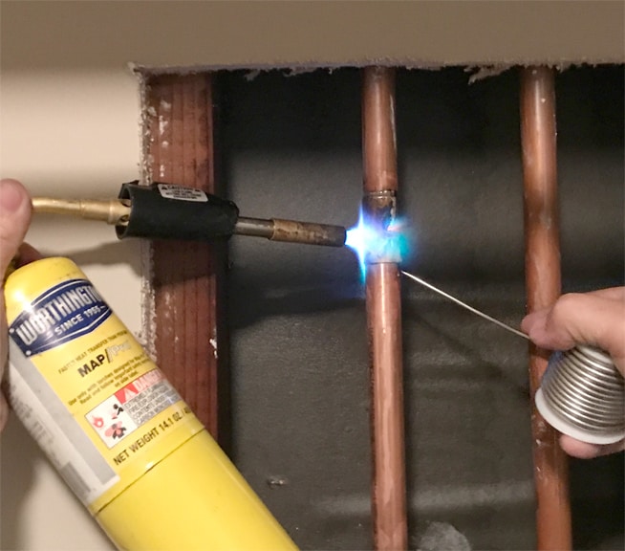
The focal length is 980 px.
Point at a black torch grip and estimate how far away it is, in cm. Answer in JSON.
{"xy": [176, 213], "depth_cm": 55.9}
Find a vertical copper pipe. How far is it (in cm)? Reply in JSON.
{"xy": [544, 289], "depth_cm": 65.6}
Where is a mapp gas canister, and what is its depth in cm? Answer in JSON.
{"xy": [119, 425], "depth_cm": 52.2}
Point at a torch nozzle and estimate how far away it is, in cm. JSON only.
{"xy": [184, 216], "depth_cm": 56.2}
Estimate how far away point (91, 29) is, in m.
0.59
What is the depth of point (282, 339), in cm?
76.4
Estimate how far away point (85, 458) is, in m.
0.52
